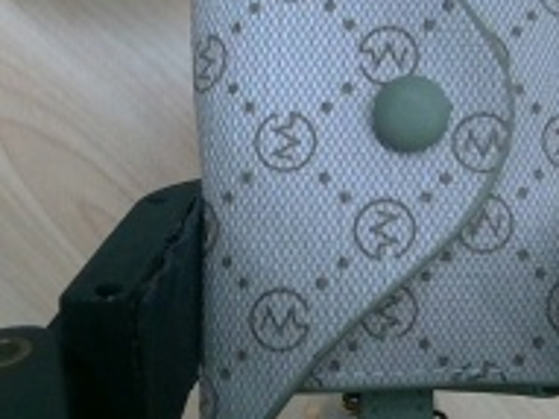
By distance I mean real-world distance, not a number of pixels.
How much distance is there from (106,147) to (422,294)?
0.543ft

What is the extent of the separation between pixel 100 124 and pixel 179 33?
0.140ft

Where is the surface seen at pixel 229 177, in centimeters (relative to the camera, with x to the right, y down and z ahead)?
(-0.6, -0.4, 8.2)

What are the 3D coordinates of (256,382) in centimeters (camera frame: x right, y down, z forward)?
(-0.3, 2.2, 8.3)

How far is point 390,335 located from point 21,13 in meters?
0.193

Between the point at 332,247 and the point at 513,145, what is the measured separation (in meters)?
0.027

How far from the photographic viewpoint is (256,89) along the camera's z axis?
0.080 m

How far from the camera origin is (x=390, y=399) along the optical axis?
8.6 centimetres

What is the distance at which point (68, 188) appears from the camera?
0.222m

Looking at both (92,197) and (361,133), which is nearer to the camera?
(361,133)

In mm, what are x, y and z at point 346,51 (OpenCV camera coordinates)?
(9, -20, 79)

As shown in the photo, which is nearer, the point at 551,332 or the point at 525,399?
the point at 551,332

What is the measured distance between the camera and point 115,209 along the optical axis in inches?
8.79

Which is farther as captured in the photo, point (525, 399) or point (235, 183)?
point (525, 399)

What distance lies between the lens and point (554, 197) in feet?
0.264

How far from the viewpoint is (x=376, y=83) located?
7.9 cm

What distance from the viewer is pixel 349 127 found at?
8.0 centimetres

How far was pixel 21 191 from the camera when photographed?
8.66 inches

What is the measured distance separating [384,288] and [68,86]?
17.5 centimetres

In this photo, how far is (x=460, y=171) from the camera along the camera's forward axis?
0.079m
